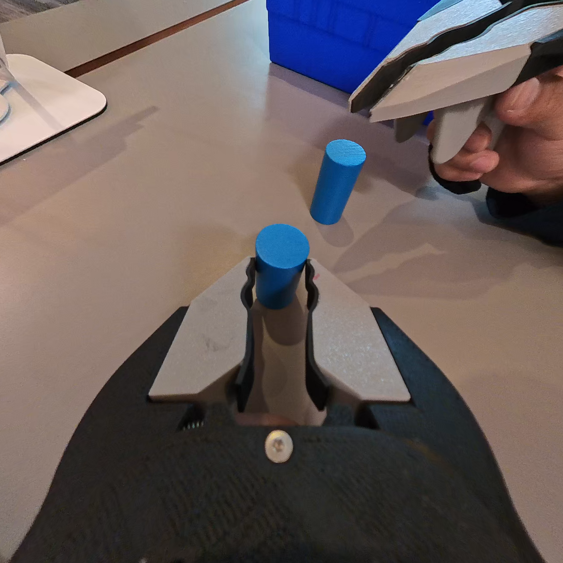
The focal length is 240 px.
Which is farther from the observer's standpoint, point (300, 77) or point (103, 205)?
point (300, 77)

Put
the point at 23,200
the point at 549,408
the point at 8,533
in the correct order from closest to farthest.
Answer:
the point at 8,533
the point at 549,408
the point at 23,200

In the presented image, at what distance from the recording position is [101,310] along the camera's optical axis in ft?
0.536

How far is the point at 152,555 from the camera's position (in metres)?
0.037

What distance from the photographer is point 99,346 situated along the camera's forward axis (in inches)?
6.02

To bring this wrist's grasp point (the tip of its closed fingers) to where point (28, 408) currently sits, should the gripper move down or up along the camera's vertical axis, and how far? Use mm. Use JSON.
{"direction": "down", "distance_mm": 87}

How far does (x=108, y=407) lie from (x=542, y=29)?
214 mm

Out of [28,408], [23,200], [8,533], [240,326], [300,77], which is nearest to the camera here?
[240,326]

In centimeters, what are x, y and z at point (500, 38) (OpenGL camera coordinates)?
(9.7, 10.7, -10.4)

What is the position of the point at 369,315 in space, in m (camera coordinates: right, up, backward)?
(0.034, -0.013, -0.091)

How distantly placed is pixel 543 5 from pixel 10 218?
359 millimetres

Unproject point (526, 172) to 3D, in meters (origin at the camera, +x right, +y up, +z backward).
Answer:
(0.187, 0.083, -0.180)

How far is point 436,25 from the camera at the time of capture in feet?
0.402

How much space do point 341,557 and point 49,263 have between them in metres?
0.235

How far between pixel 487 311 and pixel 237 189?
23.9 cm

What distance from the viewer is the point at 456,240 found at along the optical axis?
0.725ft

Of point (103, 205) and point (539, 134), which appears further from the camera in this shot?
point (103, 205)

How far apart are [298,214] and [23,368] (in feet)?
0.724

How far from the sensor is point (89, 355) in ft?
0.492

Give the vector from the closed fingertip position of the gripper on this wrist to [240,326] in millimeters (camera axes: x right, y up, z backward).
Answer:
(-15, -30, 68)

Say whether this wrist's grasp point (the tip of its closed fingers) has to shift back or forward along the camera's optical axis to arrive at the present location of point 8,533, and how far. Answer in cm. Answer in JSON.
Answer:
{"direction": "back", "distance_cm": 4.0}

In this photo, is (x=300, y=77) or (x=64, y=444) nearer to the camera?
(x=64, y=444)

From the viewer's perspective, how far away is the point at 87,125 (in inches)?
9.70

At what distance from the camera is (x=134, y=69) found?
0.303 metres

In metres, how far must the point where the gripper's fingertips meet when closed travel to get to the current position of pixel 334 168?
0.077

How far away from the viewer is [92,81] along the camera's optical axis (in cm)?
28.2

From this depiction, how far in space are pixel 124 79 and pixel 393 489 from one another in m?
0.435
